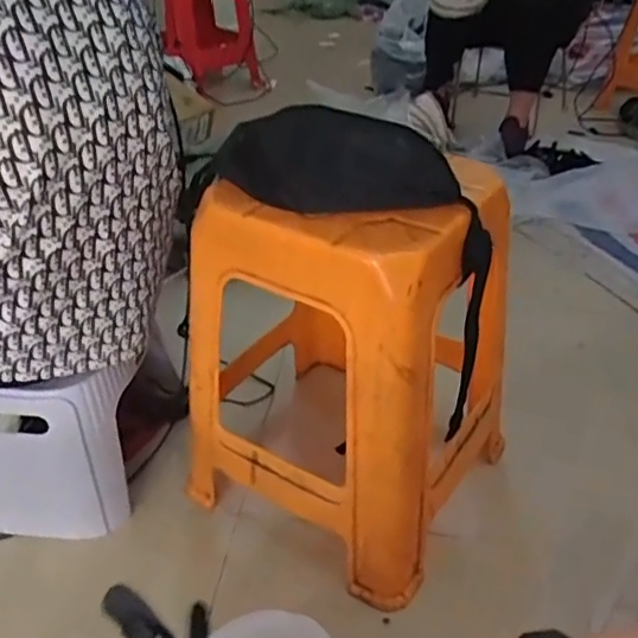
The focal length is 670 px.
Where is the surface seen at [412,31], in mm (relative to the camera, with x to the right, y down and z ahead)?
(361, -1115, 2605)

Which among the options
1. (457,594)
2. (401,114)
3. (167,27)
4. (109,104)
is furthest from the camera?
(167,27)

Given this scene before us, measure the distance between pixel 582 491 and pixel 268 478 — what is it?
0.488 m

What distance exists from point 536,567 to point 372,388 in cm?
45.4

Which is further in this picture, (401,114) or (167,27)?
(167,27)

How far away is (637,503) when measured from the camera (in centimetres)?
100.3

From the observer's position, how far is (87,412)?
88.6 centimetres

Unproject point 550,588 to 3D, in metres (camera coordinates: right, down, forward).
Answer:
(0.329, 0.382, 0.953)

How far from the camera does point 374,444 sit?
2.429 feet

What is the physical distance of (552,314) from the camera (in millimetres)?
1367

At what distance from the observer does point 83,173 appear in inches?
27.52

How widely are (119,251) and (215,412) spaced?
0.814 feet

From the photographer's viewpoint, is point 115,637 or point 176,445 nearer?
point 115,637

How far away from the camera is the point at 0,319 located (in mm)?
753

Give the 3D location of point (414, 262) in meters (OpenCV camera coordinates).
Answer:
(0.094, -0.055, 0.661)

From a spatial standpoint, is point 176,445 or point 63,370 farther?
point 176,445

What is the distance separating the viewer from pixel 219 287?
801 mm

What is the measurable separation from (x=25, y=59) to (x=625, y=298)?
1.251 meters

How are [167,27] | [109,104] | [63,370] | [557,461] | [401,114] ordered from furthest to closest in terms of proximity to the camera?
1. [167,27]
2. [401,114]
3. [557,461]
4. [63,370]
5. [109,104]

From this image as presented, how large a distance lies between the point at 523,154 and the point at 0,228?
1594mm

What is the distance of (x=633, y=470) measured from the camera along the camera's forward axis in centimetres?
106.3

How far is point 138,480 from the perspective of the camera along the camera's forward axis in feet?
3.337

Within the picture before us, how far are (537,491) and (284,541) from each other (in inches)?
15.32
